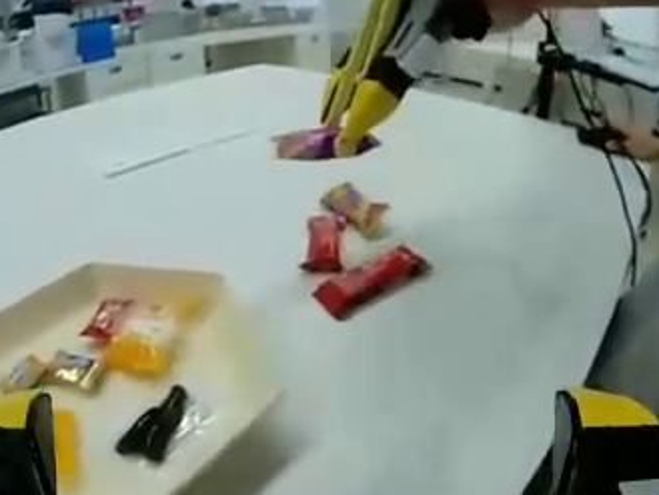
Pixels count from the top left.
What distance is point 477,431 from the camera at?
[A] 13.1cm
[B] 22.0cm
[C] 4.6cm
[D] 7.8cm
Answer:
B
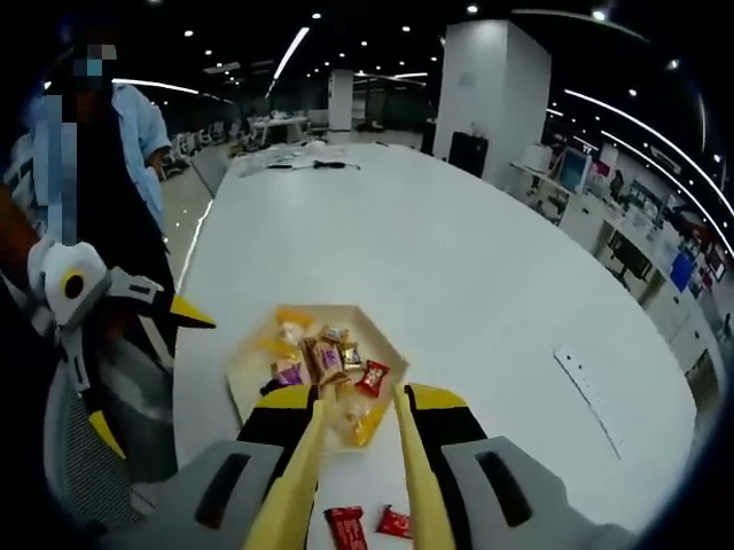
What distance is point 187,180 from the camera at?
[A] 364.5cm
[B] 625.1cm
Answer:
A
